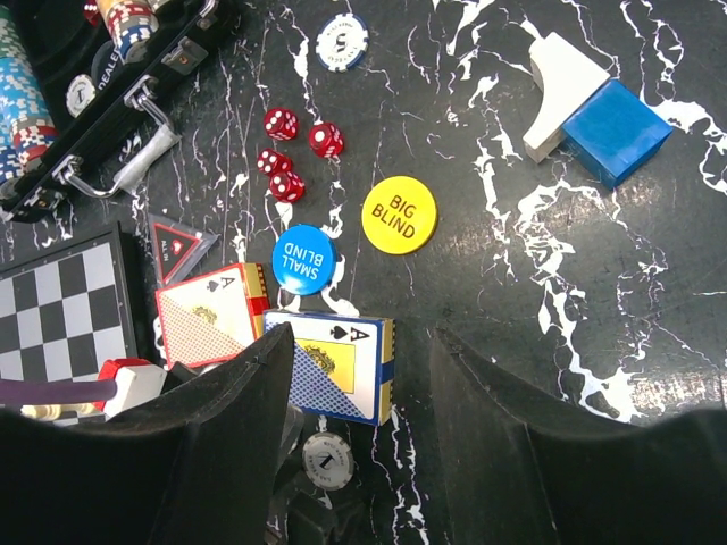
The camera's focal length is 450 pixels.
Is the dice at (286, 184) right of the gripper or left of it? For the dice at (286, 184), it's left.
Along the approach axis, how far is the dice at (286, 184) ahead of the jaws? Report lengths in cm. Roughly 17 centimeters ahead of the tips.
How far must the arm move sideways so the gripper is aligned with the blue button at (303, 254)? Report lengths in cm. Looks like 4 centimeters to the left.
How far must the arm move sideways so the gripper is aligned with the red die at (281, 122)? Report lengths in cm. Should be 6 centimeters to the left.
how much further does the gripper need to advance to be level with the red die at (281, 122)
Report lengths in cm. 20 centimeters along the approach axis.
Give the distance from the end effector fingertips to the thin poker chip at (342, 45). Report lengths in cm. 24 centimeters.
